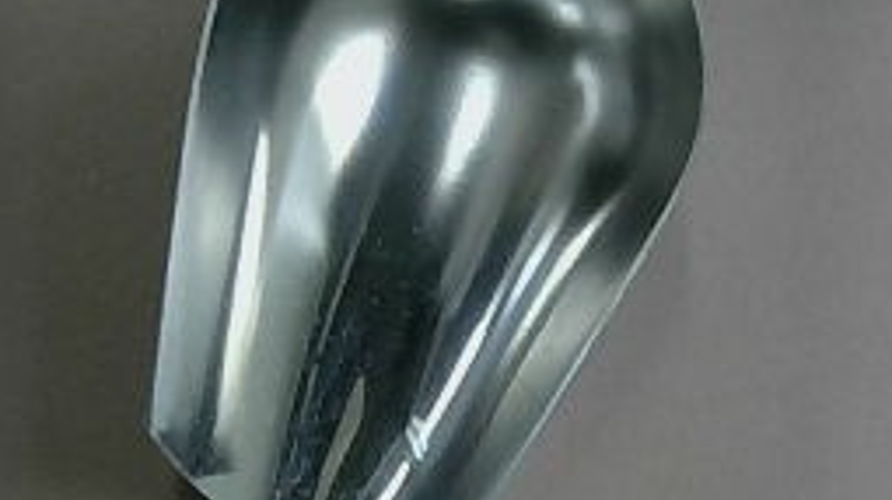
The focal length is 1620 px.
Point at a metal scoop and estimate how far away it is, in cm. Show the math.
Pixel: (425, 250)
Edges: (203, 17), (699, 100)
Apparent span = √((699 − 203)² + (100 − 17)²) = 503 px
Actual span ≈ 9.6 cm
Depth = focal length × actual span / apparent span = 1620 × 9.6 / 503 = 30.9 cm
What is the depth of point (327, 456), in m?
0.331
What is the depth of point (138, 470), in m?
0.343
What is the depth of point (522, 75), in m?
0.321
